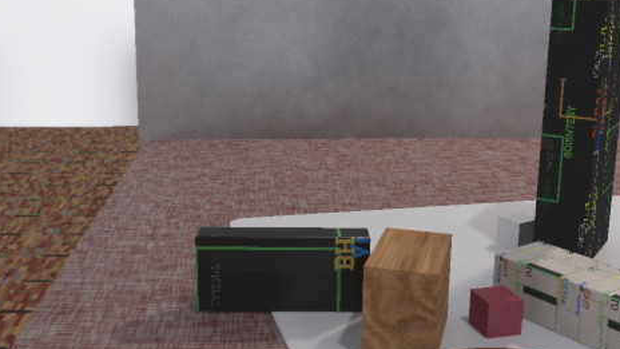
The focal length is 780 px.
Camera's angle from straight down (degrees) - 75°
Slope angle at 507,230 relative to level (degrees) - 90°
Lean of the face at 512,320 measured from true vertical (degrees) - 0°
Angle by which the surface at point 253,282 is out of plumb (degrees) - 0°
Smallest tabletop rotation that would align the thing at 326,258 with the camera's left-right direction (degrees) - 2°
